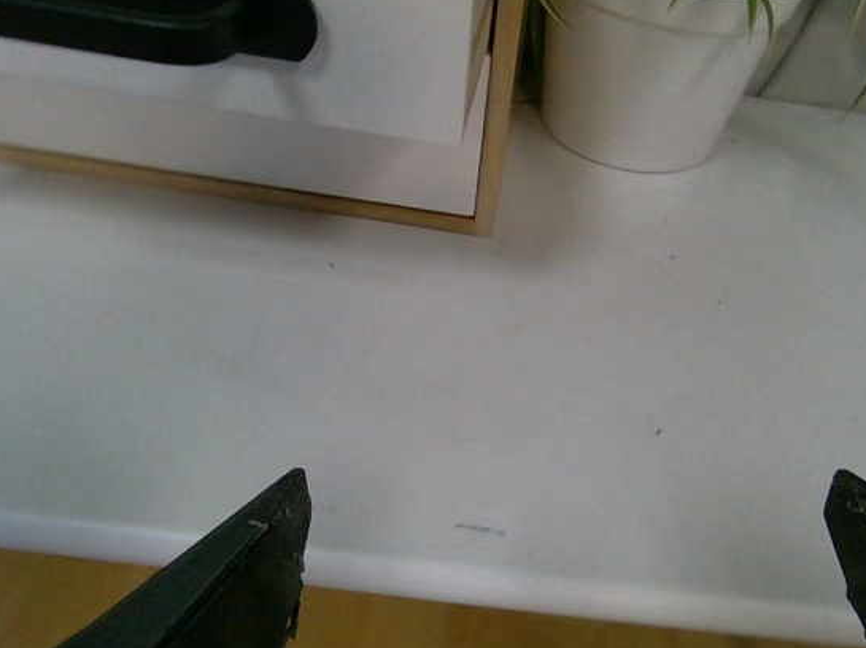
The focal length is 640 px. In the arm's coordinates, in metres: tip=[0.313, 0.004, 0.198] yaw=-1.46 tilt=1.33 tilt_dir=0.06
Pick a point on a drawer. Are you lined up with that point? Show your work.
Drawer: pixel (393, 51)
Spot straight below the gripper: below the image
Offset right in the image ≈ -0.047 m
Offset up in the image ≈ 0.168 m
Image right, in the arm's axes = (cos(yaw), sin(yaw)) = (cos(-1.46), sin(-1.46)) = (0.111, -0.994)
Image up, in the arm's axes = (-sin(yaw), cos(yaw)) = (0.994, 0.111)
Move = offset right × image right + offset up × image up = -0.047 × (0.111, -0.994) + 0.168 × (0.994, 0.111) = (0.162, 0.065) m
Goal = tip + move = (0.313, 0.004) + (0.162, 0.065) = (0.475, 0.069) m
Length of the move = √(0.162² + 0.065²) = 0.175 m
Lined up (within 0.02 m)? 0.175 ≥ 0.02, so no
